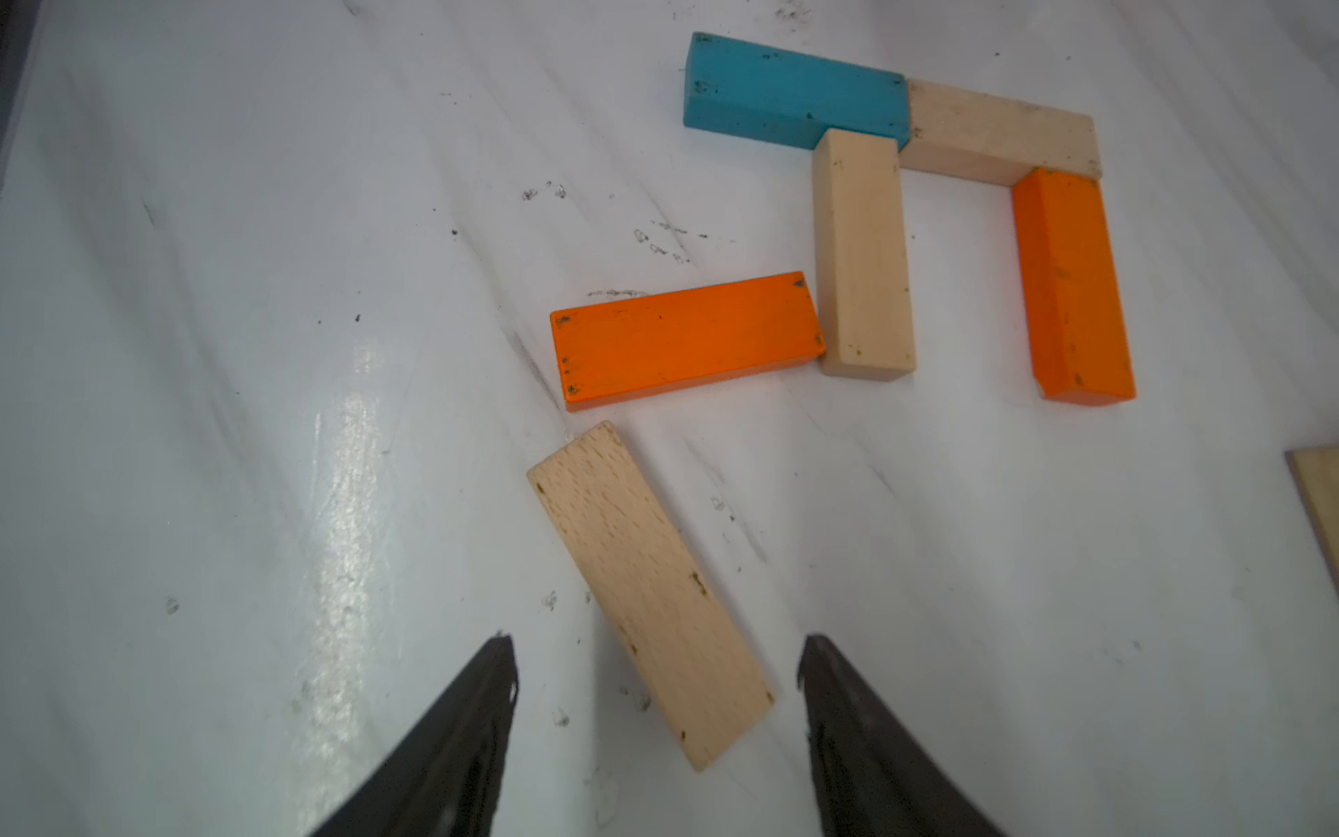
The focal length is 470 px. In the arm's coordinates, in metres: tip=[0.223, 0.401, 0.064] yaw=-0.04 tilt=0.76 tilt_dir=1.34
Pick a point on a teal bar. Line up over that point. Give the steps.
Teal bar: at (764, 94)
Spot straight below the gripper: (632, 634)
Gap right in the picture ≈ 0.047 m
Gap up in the picture ≈ 0.176 m
Picture right, in the arm's axes = (cos(yaw), sin(yaw)) = (cos(-0.04), sin(-0.04)) = (0.999, -0.040)
Picture up, in the arm's axes = (-sin(yaw), cos(yaw)) = (0.040, 0.999)
Move = gap right × picture right + gap up × picture up = 0.047 × (0.999, -0.040) + 0.176 × (0.040, 0.999) = (0.054, 0.174) m
Goal = tip + move = (0.223, 0.401) + (0.054, 0.174) = (0.277, 0.575) m
Length of the move = √(0.054² + 0.174²) = 0.182 m
Lined up before the move (within 0.02 m)? 0.182 ≥ 0.02, so no
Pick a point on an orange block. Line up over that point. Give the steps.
Orange block: at (639, 347)
Spot straight below the gripper: (632, 634)
Gap right in the picture ≈ 0.001 m
Gap up in the picture ≈ 0.078 m
Picture right, in the arm's axes = (cos(yaw), sin(yaw)) = (cos(-0.04), sin(-0.04)) = (0.999, -0.040)
Picture up, in the arm's axes = (-sin(yaw), cos(yaw)) = (0.040, 0.999)
Move = gap right × picture right + gap up × picture up = 0.001 × (0.999, -0.040) + 0.078 × (0.040, 0.999) = (0.004, 0.078) m
Goal = tip + move = (0.223, 0.401) + (0.004, 0.078) = (0.227, 0.479) m
Length of the move = √(0.004² + 0.078²) = 0.078 m
Lined up before the move (within 0.02 m)? 0.078 ≥ 0.02, so no
